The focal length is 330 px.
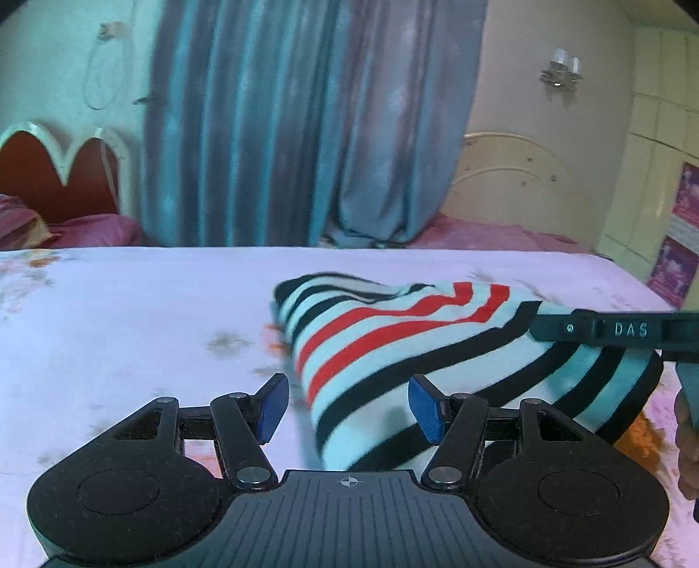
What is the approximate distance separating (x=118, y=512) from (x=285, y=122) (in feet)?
4.74

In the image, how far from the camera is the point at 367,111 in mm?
1231

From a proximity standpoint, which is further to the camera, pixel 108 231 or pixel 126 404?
pixel 108 231

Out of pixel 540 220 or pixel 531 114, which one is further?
pixel 540 220

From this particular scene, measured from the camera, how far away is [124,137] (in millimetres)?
1089

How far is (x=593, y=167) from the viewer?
172.7 cm

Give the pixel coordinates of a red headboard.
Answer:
(57, 175)

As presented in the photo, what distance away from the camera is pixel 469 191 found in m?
1.62

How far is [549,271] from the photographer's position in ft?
1.99

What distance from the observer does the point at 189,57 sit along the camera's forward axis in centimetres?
94.7

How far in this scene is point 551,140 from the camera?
157.5cm

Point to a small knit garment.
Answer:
(393, 345)

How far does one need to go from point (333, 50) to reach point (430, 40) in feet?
1.47

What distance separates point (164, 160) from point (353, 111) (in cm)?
84.1

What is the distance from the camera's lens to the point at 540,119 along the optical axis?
1.49 meters

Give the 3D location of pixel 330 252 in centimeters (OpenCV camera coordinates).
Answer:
(-3.0, -8.0, 53.0)

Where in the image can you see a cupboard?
[655,175]

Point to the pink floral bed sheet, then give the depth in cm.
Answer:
[131,332], 29.1 cm

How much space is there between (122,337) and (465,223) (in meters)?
1.72

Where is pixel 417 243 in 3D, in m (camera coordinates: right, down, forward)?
(0.333, -0.282, 1.538)

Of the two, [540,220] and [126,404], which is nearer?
[126,404]
